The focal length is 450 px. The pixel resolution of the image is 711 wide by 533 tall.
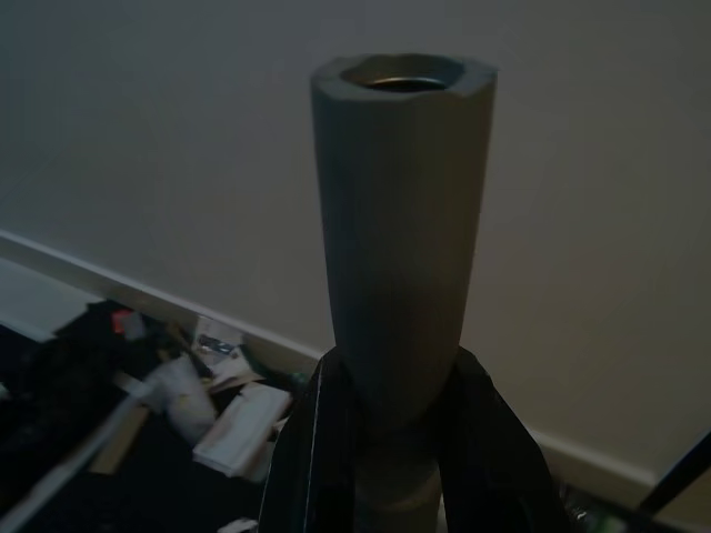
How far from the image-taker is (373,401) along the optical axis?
0.252 feet

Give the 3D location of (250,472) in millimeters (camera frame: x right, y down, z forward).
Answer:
(-158, 323, 684)

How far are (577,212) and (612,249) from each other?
5.7 centimetres

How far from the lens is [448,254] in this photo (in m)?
0.06

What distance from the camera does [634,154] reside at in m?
0.42

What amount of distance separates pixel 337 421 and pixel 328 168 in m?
0.04

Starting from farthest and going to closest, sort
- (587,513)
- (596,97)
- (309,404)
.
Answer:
(587,513) → (596,97) → (309,404)

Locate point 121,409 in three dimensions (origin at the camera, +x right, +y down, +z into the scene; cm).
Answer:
(-39.9, 25.6, 77.1)

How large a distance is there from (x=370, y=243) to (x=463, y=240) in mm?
14

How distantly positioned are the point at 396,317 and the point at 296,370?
0.78 metres

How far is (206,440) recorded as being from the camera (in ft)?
2.34

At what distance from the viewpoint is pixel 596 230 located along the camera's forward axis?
0.47 metres

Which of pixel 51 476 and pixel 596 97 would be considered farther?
pixel 51 476

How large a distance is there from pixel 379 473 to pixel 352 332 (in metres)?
0.03

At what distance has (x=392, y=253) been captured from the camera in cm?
6.1

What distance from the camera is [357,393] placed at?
77 millimetres

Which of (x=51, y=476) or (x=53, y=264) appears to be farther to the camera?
(x=53, y=264)

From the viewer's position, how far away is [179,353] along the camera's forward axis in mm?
841

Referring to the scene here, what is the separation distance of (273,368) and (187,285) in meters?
0.22

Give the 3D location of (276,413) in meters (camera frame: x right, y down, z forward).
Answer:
(-0.130, 0.255, 0.749)

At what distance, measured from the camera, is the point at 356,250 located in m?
0.06

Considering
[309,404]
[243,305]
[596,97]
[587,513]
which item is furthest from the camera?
[243,305]

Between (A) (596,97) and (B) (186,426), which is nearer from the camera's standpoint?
(A) (596,97)
